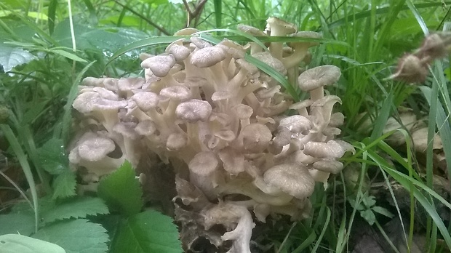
depth of the serrated green leaf at pixel (73, 209) (inches) = 15.5
depth of the point at (361, 217) (inches) = 18.2
depth of the point at (158, 64) (inches) = 16.1
